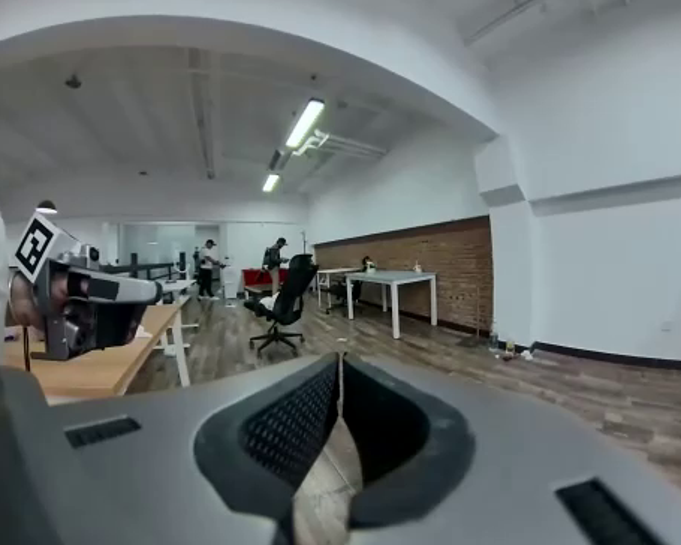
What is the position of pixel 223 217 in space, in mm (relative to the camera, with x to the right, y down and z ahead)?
(-3231, -1451, 5717)

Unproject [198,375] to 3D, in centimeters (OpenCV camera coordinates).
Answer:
(-130.2, 97.6, 184.3)

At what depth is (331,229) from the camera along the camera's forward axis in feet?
17.94

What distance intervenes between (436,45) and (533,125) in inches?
46.53

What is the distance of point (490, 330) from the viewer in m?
2.34

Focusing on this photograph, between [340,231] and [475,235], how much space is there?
3.16 metres

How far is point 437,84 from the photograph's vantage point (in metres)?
1.23

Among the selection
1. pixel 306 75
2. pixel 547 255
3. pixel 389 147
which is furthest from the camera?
pixel 389 147

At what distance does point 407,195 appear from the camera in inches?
124.58

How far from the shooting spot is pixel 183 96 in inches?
93.24

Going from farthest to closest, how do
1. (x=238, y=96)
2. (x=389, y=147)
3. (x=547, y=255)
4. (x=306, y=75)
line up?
(x=389, y=147)
(x=238, y=96)
(x=306, y=75)
(x=547, y=255)

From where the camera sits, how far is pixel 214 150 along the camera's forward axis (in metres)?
3.90

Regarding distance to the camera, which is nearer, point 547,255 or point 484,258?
point 547,255

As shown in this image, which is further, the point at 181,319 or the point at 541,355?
the point at 181,319

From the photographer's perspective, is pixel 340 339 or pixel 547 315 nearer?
pixel 547 315

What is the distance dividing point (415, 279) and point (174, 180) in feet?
21.28

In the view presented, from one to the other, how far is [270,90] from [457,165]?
2712mm

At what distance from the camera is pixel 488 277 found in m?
2.32

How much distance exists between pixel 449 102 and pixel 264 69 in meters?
2.15

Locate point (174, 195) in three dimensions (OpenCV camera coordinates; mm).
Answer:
(-4551, -1990, 5132)

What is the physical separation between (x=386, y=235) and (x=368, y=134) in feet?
5.99

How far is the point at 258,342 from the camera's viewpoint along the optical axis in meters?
2.76

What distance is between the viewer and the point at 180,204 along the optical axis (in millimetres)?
5229
